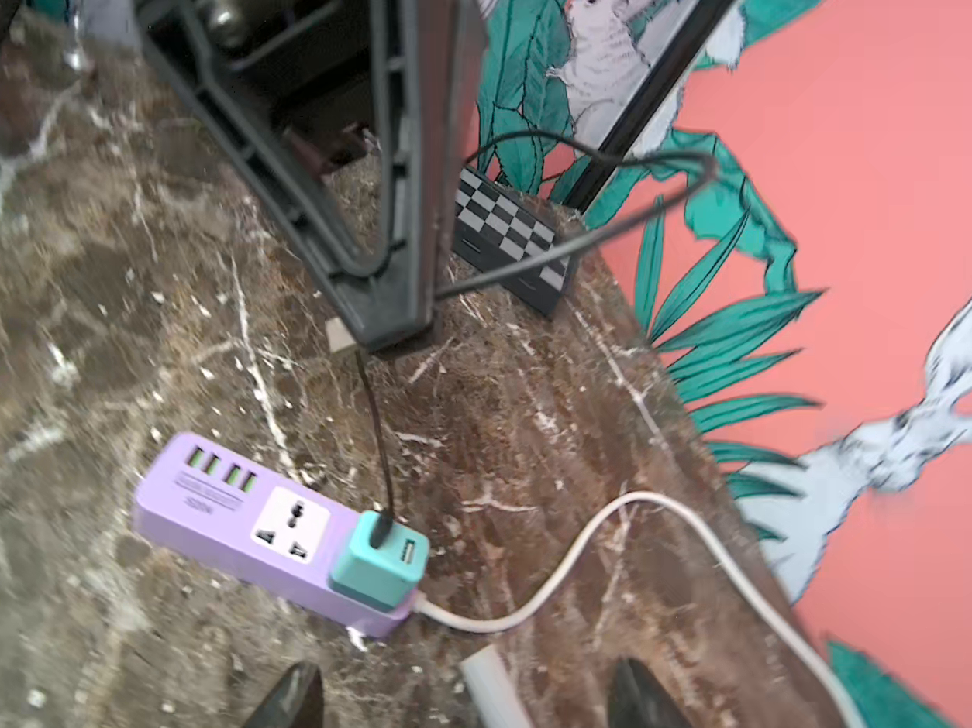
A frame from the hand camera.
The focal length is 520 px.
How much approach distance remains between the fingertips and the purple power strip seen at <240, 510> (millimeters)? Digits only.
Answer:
162
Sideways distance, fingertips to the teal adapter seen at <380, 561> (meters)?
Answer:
0.041 left
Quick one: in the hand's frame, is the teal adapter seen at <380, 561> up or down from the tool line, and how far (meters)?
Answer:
0.098 down
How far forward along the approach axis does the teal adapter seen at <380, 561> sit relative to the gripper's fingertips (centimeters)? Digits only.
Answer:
13.0
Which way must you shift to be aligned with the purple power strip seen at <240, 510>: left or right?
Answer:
left
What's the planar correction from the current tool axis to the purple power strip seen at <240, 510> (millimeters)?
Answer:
121 left and 95 down
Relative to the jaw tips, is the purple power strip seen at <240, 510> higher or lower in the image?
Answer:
higher
